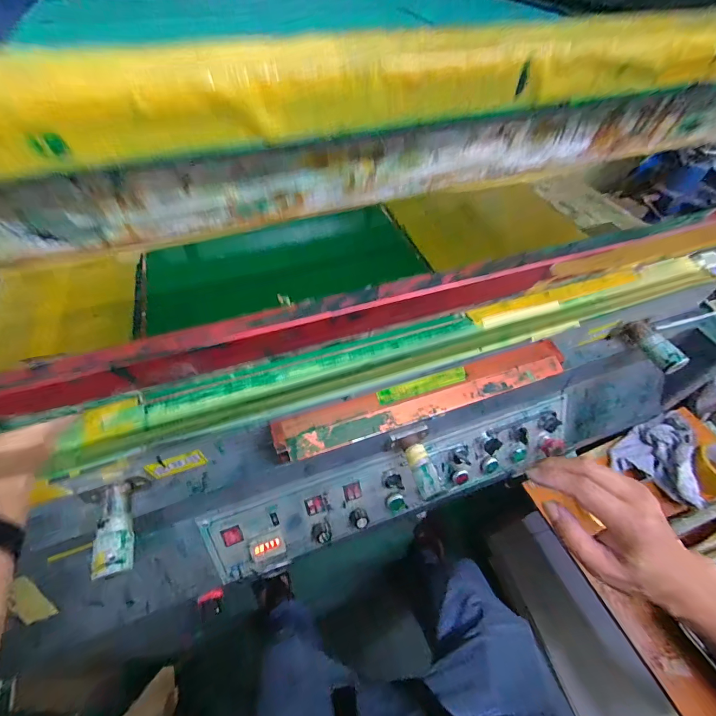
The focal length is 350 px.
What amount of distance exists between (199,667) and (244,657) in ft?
0.361

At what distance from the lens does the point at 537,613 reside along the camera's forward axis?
3.154 ft

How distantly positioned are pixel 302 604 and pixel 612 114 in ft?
3.934

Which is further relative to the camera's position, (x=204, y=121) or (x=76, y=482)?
(x=76, y=482)

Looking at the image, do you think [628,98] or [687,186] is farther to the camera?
[687,186]

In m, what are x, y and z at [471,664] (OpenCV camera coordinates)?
(0.162, 0.437, 0.509)

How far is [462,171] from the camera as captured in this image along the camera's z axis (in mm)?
171

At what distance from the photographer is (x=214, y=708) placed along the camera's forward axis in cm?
88.4

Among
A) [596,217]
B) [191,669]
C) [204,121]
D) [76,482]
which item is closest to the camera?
[204,121]

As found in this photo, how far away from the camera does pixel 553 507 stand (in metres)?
0.313

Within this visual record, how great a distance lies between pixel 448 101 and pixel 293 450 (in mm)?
347

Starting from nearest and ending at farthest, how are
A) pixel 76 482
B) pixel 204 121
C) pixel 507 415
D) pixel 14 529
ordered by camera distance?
pixel 204 121
pixel 14 529
pixel 76 482
pixel 507 415

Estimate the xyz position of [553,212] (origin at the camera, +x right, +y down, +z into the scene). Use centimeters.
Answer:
(38.5, -28.8, 69.6)

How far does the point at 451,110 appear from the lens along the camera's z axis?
5.46 inches

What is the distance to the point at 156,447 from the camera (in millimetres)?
391

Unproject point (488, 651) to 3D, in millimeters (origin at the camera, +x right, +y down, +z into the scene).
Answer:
(195, 437, 531)

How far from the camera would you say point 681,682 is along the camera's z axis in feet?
1.729

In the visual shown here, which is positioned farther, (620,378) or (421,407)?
(620,378)

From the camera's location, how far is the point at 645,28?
13.4cm

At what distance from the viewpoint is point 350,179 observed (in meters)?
0.153

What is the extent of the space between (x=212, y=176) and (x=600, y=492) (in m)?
0.347

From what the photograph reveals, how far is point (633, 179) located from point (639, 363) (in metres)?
0.816
